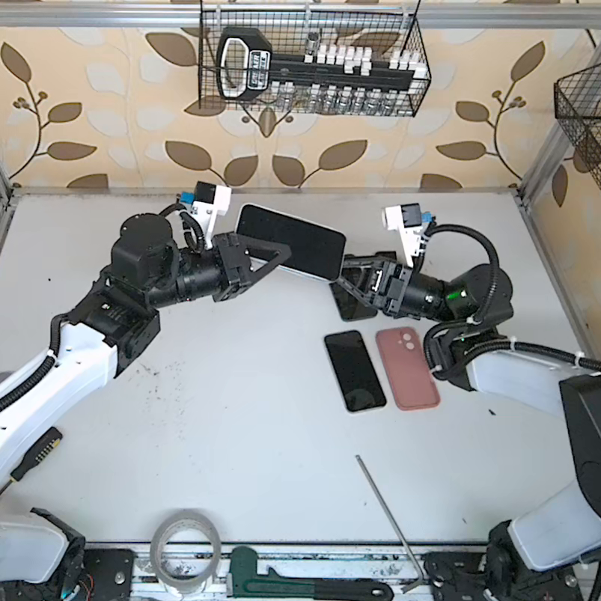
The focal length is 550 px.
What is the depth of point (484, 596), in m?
0.733
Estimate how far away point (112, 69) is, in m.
1.030
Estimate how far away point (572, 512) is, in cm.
55.1
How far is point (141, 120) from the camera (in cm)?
111.5
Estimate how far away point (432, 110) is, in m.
1.104
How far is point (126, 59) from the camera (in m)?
1.015
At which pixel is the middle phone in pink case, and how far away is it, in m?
(359, 386), 0.933 m
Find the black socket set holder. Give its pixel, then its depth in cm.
(246, 69), 85.1 cm
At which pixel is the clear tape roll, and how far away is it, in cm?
(186, 585), 73.0 cm
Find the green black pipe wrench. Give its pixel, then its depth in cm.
(245, 581), 73.9 cm
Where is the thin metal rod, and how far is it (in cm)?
(419, 573), 75.5 cm
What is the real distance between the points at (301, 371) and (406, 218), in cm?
35.5
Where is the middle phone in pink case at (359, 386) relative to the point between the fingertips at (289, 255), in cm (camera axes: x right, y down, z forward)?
14.3, 22.5, 22.6
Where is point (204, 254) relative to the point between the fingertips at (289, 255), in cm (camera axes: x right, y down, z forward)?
-10.7, -0.2, -4.0
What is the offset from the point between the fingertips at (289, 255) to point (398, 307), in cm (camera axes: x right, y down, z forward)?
13.6, 6.5, -1.3
